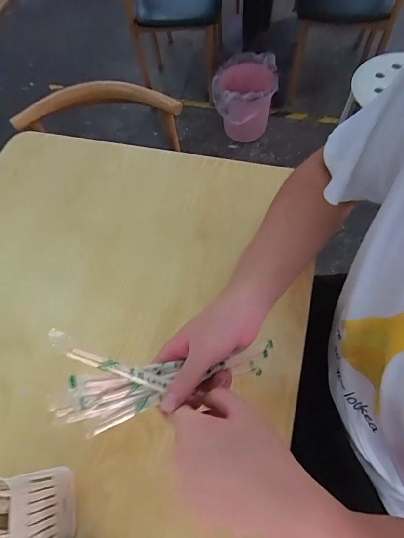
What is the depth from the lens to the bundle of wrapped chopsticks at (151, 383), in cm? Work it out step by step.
Edges: (48, 336), (273, 347)
Real size across the line of sight ≈ 21.9 cm
Size in the image = √((273 - 48)² + (347 - 336)²) = 225 px
Focal length ≈ 340 px
Depth = focal length × real size / size in the image = 340 × 21.9 / 225 = 33.1 cm
